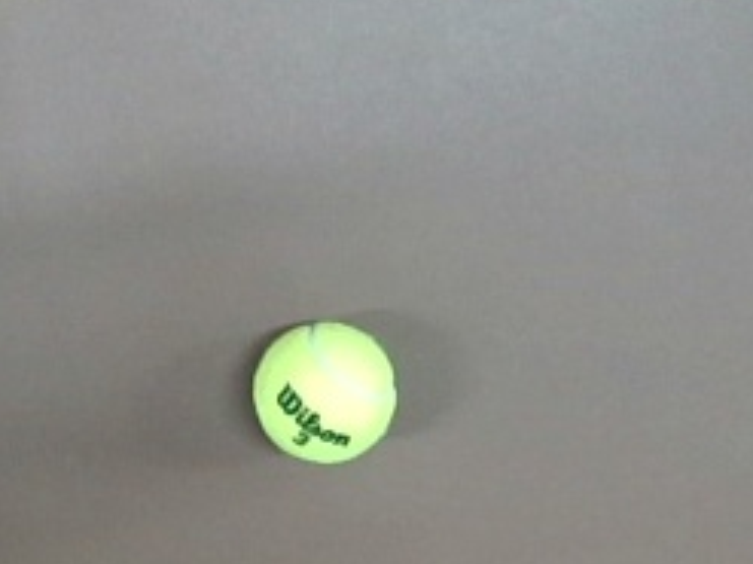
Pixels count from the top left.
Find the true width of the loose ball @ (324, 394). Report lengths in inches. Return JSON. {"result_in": 2.7}
